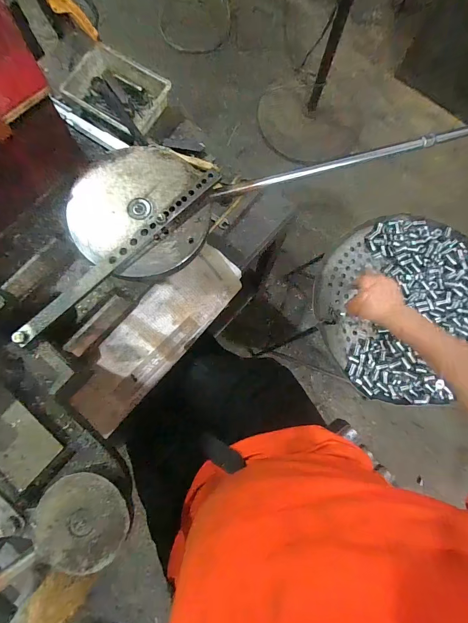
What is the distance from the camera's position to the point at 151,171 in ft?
1.47

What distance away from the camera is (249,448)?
46.9 centimetres

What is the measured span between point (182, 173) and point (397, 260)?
1.584 feet

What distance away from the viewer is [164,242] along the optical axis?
0.43 metres

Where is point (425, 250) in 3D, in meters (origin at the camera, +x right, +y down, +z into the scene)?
(0.399, -0.127, 0.664)

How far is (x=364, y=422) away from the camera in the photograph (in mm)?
1319

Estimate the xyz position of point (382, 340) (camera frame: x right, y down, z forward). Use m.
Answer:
(0.299, 0.059, 0.643)

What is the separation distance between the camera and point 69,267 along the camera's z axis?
1.508ft

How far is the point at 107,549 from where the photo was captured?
33.6 centimetres

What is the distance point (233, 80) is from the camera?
1520mm

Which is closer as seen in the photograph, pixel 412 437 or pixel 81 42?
pixel 81 42

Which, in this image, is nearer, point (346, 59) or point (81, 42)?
point (81, 42)

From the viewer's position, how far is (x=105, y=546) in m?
0.34

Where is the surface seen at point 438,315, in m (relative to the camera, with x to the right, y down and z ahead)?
(0.421, 0.007, 0.656)

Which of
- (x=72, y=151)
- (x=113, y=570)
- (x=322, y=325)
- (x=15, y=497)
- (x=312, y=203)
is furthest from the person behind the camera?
(x=312, y=203)

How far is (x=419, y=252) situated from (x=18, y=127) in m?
0.73

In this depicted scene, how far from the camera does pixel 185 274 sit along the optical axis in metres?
0.51

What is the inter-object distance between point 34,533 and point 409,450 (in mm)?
1285

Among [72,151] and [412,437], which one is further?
[412,437]

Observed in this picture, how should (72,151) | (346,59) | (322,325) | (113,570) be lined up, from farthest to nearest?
(346,59), (113,570), (322,325), (72,151)

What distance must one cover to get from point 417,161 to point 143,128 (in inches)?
52.67

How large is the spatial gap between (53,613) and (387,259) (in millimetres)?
1484

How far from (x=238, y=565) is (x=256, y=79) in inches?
69.21
